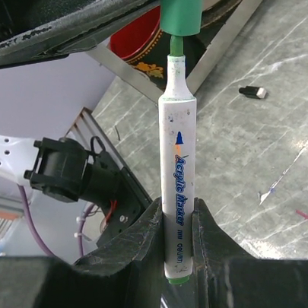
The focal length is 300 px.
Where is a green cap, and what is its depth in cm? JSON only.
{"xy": [183, 10], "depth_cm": 8.7}
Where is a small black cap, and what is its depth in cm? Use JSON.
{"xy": [252, 92], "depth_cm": 39.8}
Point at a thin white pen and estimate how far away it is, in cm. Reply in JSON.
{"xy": [179, 162], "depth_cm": 11.2}
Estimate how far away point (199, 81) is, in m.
0.46
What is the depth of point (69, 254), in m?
0.57
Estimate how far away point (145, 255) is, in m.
0.08
